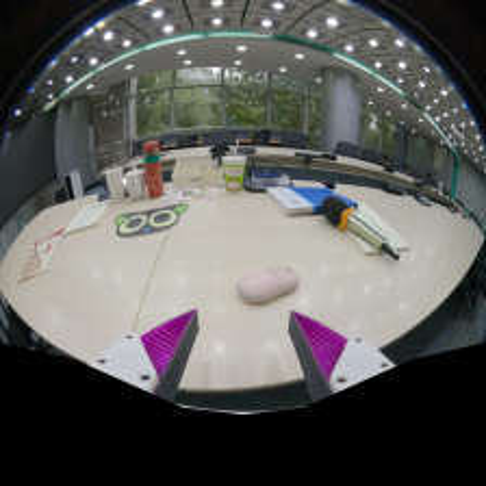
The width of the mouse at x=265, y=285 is 4.9 cm.
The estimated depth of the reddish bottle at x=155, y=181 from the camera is 63.1 cm.
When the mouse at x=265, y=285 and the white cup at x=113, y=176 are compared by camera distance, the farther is the white cup.
